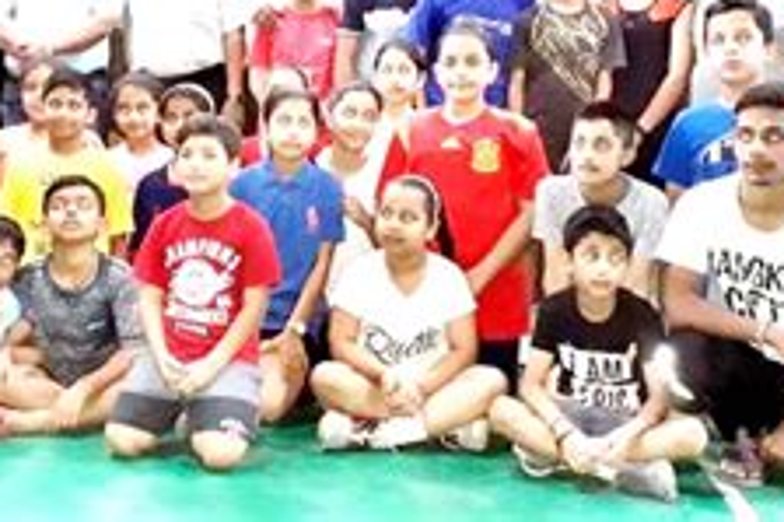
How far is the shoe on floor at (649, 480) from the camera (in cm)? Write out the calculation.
Edges: (613, 481), (678, 495)
Actual size across the line of sight ≈ 16.8 cm
Apparent size = √((678 - 613)² + (495 - 481)²) = 66 px
Focal length ≈ 1710 px
Depth = focal length · actual size / apparent size = 1710 · 16.8 / 66 = 435.3 cm
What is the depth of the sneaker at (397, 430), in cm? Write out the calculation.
Edges: (367, 440), (426, 428)
Actual size across the line of sight ≈ 16.8 cm
Apparent size = √((426 - 367)² + (440 - 428)²) = 60 px
Depth = focal length · actual size / apparent size = 1710 · 16.8 / 60 = 478.8 cm
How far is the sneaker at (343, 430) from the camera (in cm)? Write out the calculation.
Edges: (317, 430), (370, 430)
Actual size across the line of sight ≈ 14.9 cm
Apparent size = 370 - 317 = 53 px
Depth = focal length · actual size / apparent size = 1710 · 14.9 / 53 = 480.7 cm
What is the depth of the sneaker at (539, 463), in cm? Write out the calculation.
Edges: (510, 445), (560, 470)
Actual size across the line of sight ≈ 14.7 cm
Apparent size = √((560 - 510)² + (470 - 445)²) = 56 px
Depth = focal length · actual size / apparent size = 1710 · 14.7 / 56 = 448.9 cm
